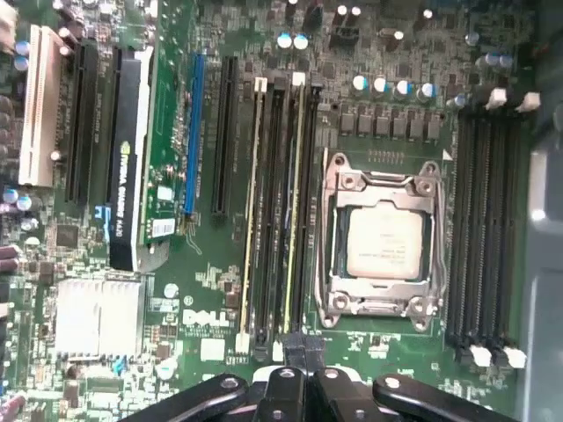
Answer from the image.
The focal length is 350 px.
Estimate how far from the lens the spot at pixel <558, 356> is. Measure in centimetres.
~18.8 cm
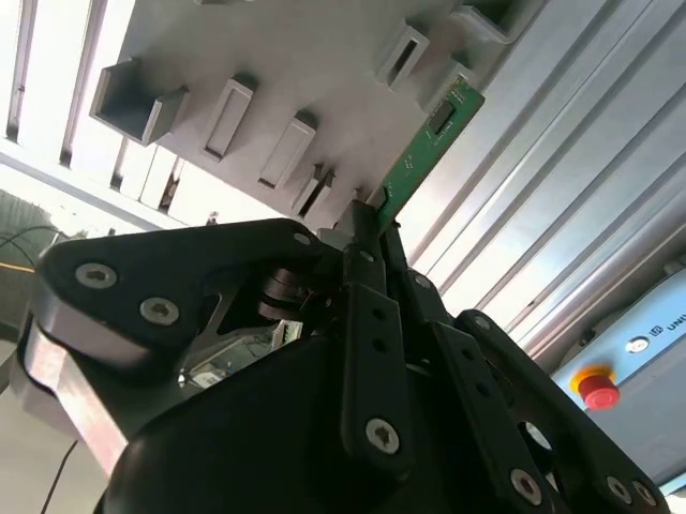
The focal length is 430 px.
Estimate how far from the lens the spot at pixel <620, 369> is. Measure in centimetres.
~35.7 cm
